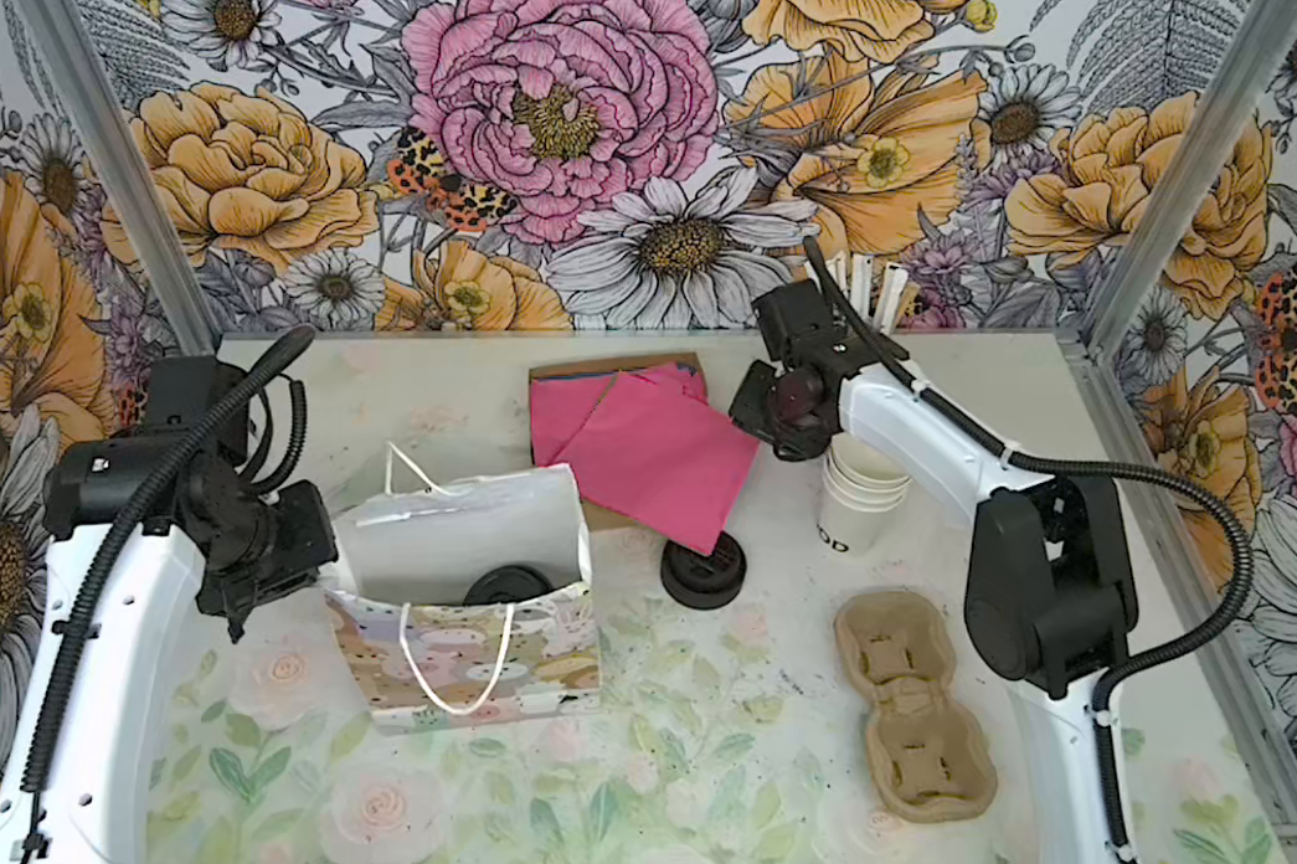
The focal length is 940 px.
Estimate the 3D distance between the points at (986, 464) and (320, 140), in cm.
79.6
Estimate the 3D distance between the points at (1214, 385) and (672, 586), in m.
0.653
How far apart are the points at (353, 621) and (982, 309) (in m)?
0.924
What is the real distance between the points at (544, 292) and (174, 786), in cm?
69.3
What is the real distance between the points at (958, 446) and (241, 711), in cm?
70.2
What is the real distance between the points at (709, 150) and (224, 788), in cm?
81.8
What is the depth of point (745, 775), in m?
0.877
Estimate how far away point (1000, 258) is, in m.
1.190
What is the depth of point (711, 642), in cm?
96.5
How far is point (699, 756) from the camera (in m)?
0.887
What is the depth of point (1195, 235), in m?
1.084
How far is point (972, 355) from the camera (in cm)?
123.3
